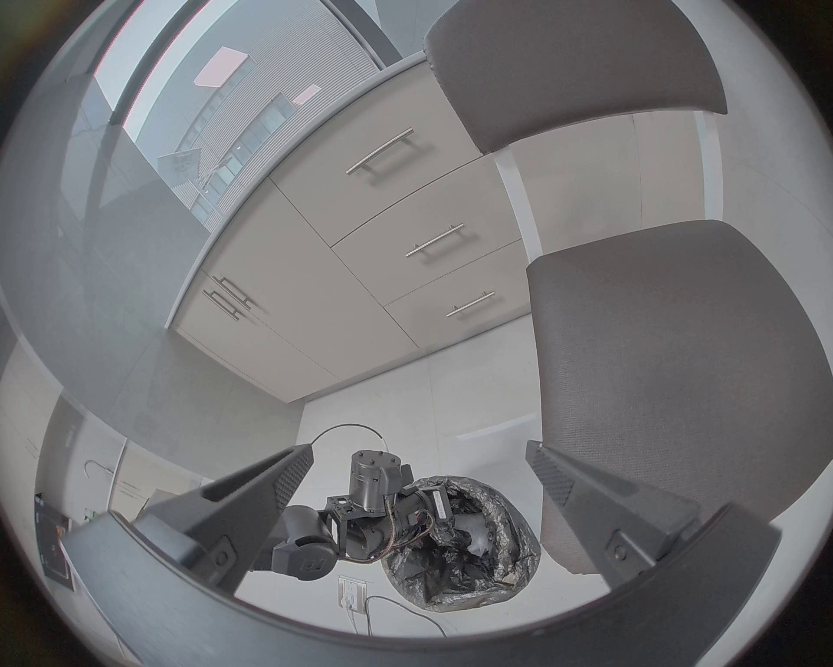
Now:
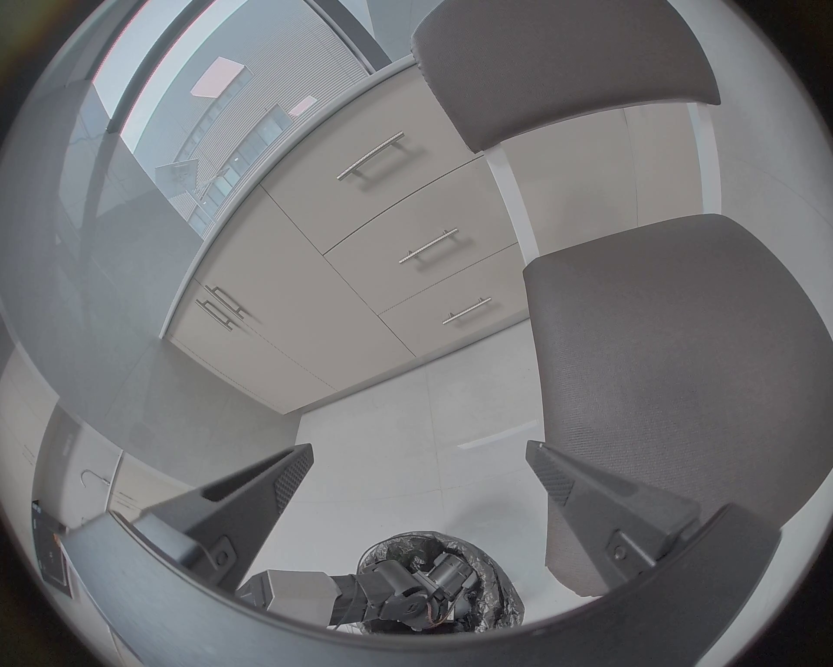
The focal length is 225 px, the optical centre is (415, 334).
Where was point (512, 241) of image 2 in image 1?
[516, 237]
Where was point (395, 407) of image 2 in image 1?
[397, 397]
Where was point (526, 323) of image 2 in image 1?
[527, 318]
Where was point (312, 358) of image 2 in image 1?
[317, 347]
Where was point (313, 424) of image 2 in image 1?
[316, 413]
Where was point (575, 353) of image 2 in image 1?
[573, 349]
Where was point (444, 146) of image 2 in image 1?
[452, 143]
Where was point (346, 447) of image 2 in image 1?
[349, 435]
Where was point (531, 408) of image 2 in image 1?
[530, 401]
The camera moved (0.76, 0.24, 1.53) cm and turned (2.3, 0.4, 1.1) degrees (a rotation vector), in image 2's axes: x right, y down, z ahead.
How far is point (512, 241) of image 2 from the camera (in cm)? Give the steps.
Same point in image 1: (516, 237)
Lens distortion: too large to triangulate
Estimated depth ≈ 50.2 cm
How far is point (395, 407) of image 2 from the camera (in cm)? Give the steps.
Same point in image 1: (397, 397)
Lens distortion: small
With the camera's turn undone = (397, 397) rotated by (-2.3, -0.4, -1.1) degrees = (397, 407)
Shift in x = 397 - 395 = 2 px, too small to triangulate
Estimated depth ≈ 83.2 cm
